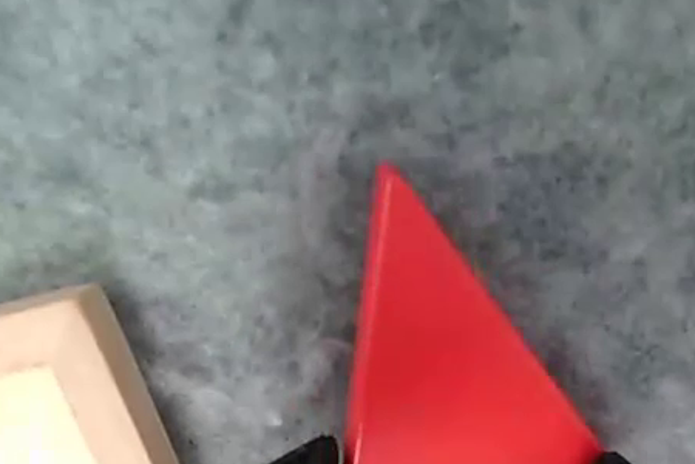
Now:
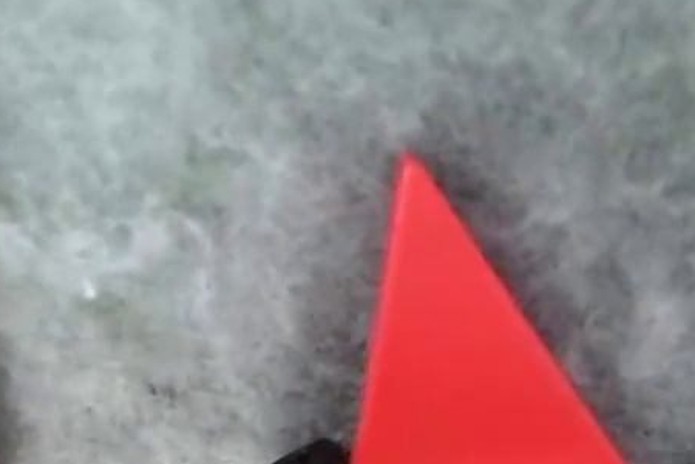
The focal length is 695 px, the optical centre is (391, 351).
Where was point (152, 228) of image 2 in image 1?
[311, 357]
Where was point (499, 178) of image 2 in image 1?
[575, 234]
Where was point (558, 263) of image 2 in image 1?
[647, 285]
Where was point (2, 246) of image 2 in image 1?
[204, 404]
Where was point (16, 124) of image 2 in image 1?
[195, 311]
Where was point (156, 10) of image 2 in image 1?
[278, 197]
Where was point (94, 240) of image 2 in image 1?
[271, 379]
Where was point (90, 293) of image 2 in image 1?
[276, 420]
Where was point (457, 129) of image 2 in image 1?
[529, 207]
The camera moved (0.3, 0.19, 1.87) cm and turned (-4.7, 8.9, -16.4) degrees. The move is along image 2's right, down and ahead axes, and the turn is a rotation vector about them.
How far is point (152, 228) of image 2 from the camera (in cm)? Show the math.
In image 1: (311, 357)
Lens distortion: small
Without the rotation = (311, 357) rotated by (4.7, -8.9, 16.4) degrees = (210, 260)
Parallax in x = 210 - 152 = 58 px
Pixels from centre = 210 - 391 = -181 px
Depth = (focal length · move right - pixels from centre · move ahead) / parallax = (695 · 0.3 - (-181) · 1.87) / 58 = (208.5 - (-338.47)) / 58 = 546.97 / 58 = 9.4 cm
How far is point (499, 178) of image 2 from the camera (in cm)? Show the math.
In image 1: (575, 234)
Lens distortion: small
Without the rotation = (575, 234) rotated by (4.7, -8.9, 16.4) degrees = (499, 221)
Parallax in y = 221 - 178 = 43 px
Pixels from centre = 221 - 351 = -130 px
Depth = (focal length · move down - pixels from centre · move ahead) / parallax = (695 · 0.19 - (-130) · 1.87) / 43 = (132.05 - (-243.1)) / 43 = 375.15 / 43 = 8.7 cm
